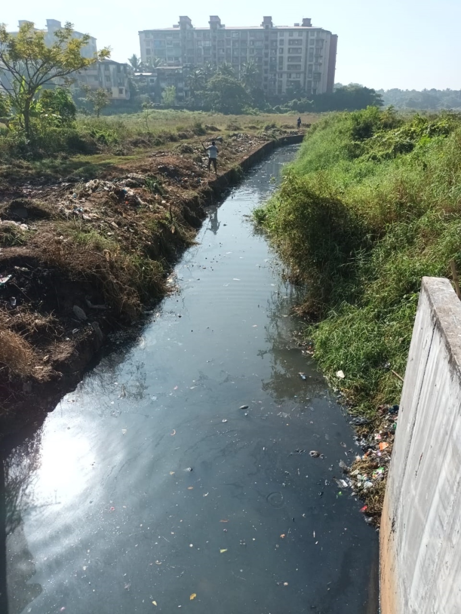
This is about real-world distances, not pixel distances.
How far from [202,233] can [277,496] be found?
382 inches

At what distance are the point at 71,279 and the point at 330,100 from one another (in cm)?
7959

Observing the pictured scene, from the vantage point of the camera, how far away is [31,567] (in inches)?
146

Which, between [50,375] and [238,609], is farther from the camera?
[50,375]

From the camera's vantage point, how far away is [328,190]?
7707 mm

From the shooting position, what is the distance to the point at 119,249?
324 inches

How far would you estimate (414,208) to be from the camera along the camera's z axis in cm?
720

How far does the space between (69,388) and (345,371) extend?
154 inches

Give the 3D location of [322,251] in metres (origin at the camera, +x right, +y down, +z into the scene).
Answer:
(1.63, -0.98, 7.44)

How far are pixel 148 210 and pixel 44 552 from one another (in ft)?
28.7

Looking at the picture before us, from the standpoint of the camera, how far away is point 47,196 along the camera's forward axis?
10.7 m

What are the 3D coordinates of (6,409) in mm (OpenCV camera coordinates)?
(-2703, 1240, 5098)

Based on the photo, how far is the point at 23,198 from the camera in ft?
33.6

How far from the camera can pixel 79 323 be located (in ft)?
22.5

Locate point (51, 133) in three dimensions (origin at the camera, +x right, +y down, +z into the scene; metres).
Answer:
(-7.98, -7.75, 18.83)

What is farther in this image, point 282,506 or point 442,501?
point 282,506

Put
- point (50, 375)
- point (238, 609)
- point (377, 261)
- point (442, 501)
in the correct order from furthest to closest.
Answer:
point (377, 261) > point (50, 375) > point (238, 609) > point (442, 501)

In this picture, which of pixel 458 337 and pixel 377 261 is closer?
pixel 458 337

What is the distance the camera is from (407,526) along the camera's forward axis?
2.69 meters

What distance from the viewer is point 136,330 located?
7488 mm

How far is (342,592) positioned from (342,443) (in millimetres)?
1692

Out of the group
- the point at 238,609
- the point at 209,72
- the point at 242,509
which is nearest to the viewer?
the point at 238,609

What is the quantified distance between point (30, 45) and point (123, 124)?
13.3 metres
